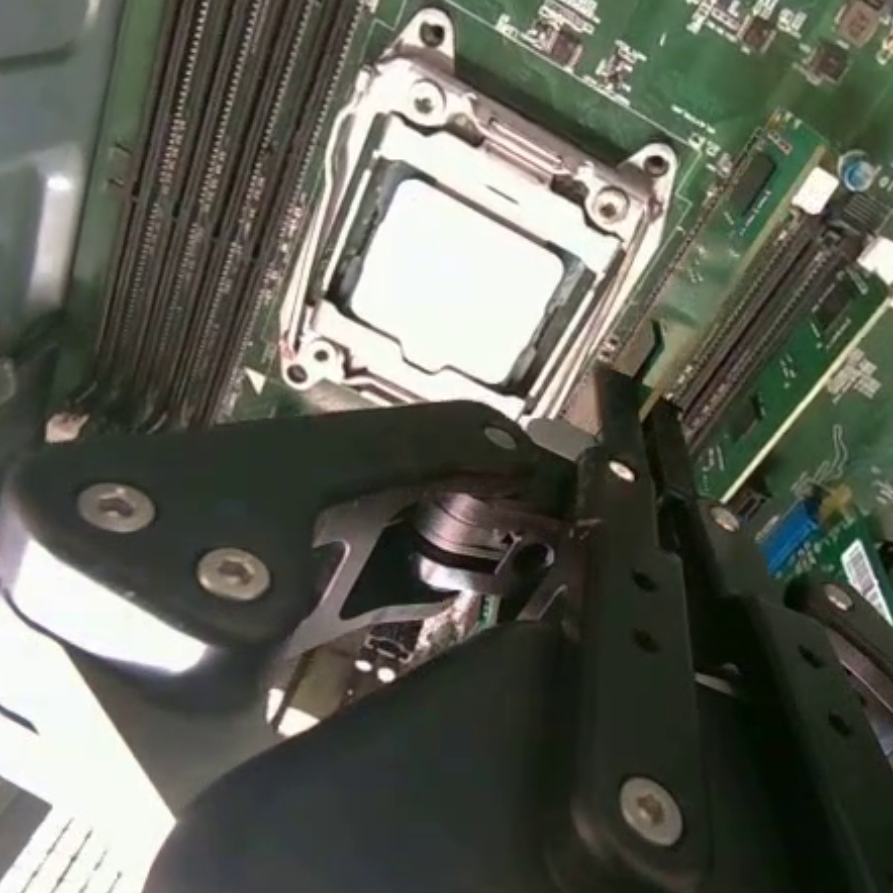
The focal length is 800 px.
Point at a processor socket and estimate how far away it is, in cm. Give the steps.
Position in the image: (473, 255)
Opposite edges: (323, 186), (640, 274)
Apparent size = √((640 − 323)² + (274 − 186)²) = 329 px
True size ≈ 7.8 cm
Distance from the camera = focal length × true size / apparent size = 800 × 7.8 / 329 = 19.0 cm
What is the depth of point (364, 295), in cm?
19.7
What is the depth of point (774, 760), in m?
0.08
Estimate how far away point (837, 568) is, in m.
0.20
